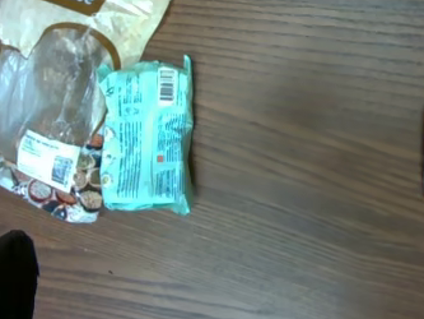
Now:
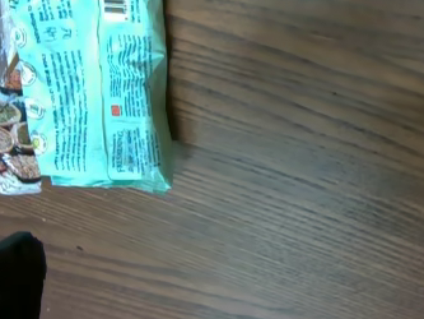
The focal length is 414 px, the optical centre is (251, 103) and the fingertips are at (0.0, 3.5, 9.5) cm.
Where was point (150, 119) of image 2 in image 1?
[182, 163]
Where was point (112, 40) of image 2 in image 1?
[162, 116]
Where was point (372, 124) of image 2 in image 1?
[313, 168]
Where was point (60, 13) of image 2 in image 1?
[135, 99]
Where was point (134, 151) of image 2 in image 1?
[170, 183]
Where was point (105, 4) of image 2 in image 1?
[160, 95]
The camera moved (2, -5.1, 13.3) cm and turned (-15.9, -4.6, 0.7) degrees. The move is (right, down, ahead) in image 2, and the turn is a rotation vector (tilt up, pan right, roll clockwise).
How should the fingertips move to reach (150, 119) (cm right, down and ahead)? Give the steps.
In image 1: (182, 163)
Lens distortion: small
Without the rotation = (182, 163) rotated by (15.9, 4.6, -0.7) degrees = (216, 48)
Disparity in y = 48 - 119 = -71 px
Pixels from centre = 48 - 103 = -55 px
Depth = (focal length * move down - pixels from centre * move ahead) / disparity = (414 * (-5.1) - (-55) * 13.3) / (-71) = (-2111.4 - (-731.5)) / (-71) = -1379.9 / (-71) = 19.4 cm
Right of the camera = (x - centre x) * depth / focal length = (150 - 251) * 19.4 / 414 = -4.7 cm
Down from the camera = (y - centre y) * depth / focal length = (119 - 103) * 19.4 / 414 = 0.7 cm
From the fingertips = (right, down, depth) - fingertips = (-4.7, 0.7, 19.4) - (0.0, 3.5, 9.5) = (-4.7, -2.8, 9.9) cm
If I closed now, would that point be between the fingertips? no
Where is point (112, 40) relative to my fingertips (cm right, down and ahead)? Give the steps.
In image 1: (162, 116)
Lens distortion: small
Without the rotation = (162, 116) rotated by (15.9, 4.6, -0.7) degrees = (194, 1)
Disparity in x = 194 - 112 = 82 px
Pixels from centre = 194 - 251 = -57 px
Depth = (focal length * move right - pixels from centre * move ahead) / disparity = (414 * 2 - (-57) * 13.3) / 82 = (828 - (-758.1)) / 82 = 1586.1 / 82 = 19.3 cm
Right of the camera = (x - centre x) * depth / focal length = (112 - 251) * 19.3 / 414 = -6.5 cm
Down from the camera = (y - centre y) * depth / focal length = (40 - 103) * 19.3 / 414 = -2.9 cm
From the fingertips = (right, down, depth) - fingertips = (-6.5, -2.9, 19.3) - (0.0, 3.5, 9.5) = (-6.5, -6.4, 9.8) cm
If I closed now, would that point be between the fingertips? no
